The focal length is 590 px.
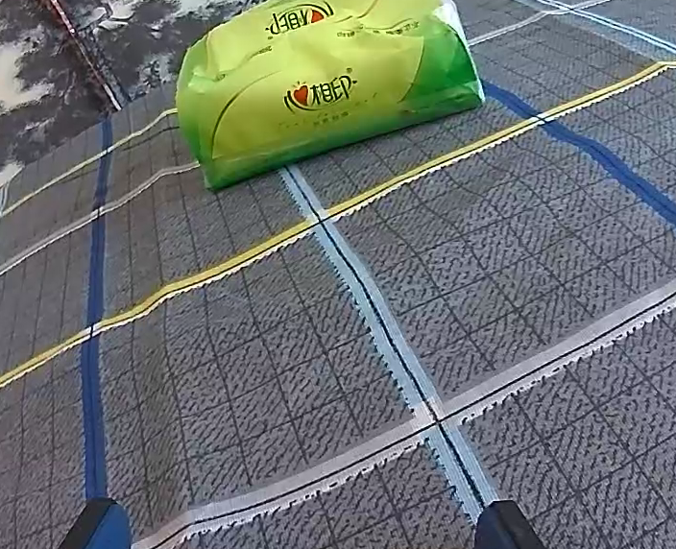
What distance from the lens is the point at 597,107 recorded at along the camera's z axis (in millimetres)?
230

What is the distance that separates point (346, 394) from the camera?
0.530ft

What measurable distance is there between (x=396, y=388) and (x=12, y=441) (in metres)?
0.15

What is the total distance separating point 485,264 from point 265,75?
132 millimetres

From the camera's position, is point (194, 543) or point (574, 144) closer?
point (194, 543)

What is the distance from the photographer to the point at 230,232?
0.25 meters

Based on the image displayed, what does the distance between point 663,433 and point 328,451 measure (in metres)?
0.09

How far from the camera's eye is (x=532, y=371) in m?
0.15

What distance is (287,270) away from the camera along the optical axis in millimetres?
213

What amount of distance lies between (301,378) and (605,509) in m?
0.09

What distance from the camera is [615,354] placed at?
14.2 cm

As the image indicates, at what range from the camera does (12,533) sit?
162 millimetres

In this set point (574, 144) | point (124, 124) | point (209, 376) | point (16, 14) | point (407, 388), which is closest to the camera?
point (407, 388)

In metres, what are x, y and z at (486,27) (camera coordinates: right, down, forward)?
(0.092, -0.154, 0.334)

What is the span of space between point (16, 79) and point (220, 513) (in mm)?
564

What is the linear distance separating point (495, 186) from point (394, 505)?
126 millimetres

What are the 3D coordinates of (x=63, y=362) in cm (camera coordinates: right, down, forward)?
(-11.1, 3.4, 22.0)

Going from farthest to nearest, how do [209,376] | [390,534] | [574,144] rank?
[574,144] → [209,376] → [390,534]

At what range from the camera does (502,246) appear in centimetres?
18.6

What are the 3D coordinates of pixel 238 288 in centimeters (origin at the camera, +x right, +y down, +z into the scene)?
(-3.6, 0.5, 21.5)

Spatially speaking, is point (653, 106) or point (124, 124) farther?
point (124, 124)

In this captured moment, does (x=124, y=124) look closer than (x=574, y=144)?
No

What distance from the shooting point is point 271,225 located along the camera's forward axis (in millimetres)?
242
